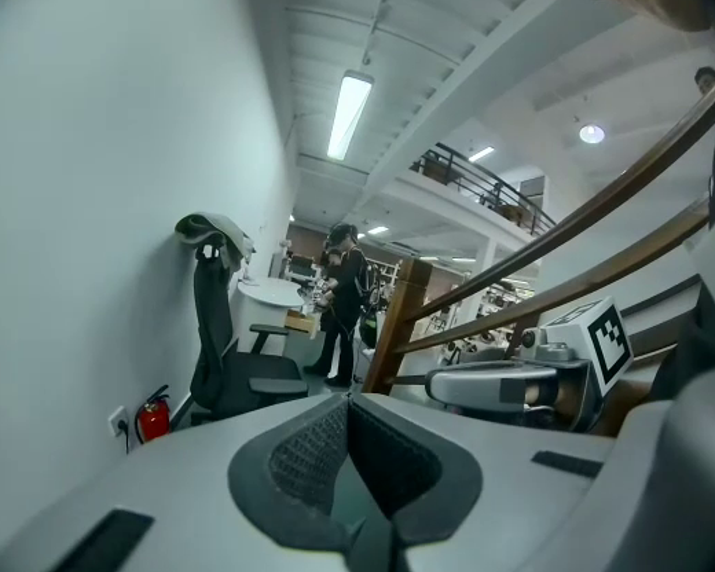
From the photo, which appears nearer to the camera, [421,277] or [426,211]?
[421,277]

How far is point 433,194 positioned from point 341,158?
184.3 centimetres

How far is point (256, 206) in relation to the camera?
1.755 metres

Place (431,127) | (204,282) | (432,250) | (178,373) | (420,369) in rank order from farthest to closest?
(432,250) → (420,369) → (431,127) → (178,373) → (204,282)

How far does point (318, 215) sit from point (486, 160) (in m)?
4.174

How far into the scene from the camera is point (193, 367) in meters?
1.087

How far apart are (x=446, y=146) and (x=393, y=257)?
2.992 m

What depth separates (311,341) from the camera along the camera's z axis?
2.909 meters

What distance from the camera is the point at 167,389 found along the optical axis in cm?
78.7

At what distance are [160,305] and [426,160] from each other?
4.405 metres

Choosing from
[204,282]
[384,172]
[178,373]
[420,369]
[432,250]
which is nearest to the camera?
[204,282]

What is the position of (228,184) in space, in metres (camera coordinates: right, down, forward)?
(-0.801, -0.647, 1.108)

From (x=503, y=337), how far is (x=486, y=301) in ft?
3.127

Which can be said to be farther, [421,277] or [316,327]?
[316,327]

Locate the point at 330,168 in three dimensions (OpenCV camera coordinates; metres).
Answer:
(-0.414, -1.899, 3.089)

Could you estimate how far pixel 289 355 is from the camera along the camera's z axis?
230.3 centimetres

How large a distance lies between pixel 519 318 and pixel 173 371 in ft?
5.327

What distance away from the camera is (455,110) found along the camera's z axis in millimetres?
1202

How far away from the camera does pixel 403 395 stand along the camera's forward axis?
2179 mm

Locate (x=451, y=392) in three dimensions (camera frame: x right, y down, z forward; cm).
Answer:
(6.3, 7.0, 12.3)

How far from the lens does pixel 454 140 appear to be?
3.555m

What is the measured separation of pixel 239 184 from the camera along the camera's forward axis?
1.270 metres

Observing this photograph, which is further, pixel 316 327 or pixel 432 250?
pixel 432 250
